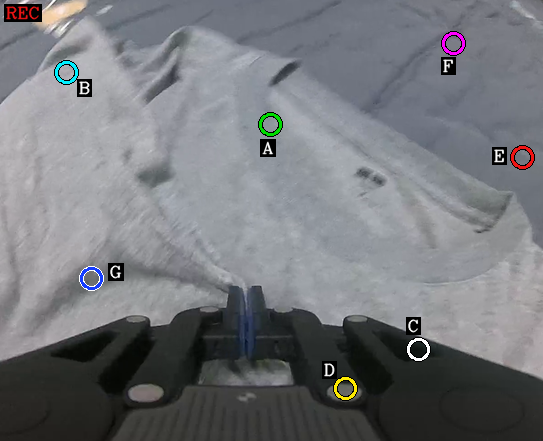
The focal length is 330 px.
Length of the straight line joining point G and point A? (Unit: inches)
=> 5.2 in
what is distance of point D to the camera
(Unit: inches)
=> 2.4 in from the camera.
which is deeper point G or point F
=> Point F is further away.
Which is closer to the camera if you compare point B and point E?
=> Point B is nearer.
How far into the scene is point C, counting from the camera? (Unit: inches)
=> Approximately 2.9 in.
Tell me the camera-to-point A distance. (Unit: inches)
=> The camera is 7.7 in from point A.
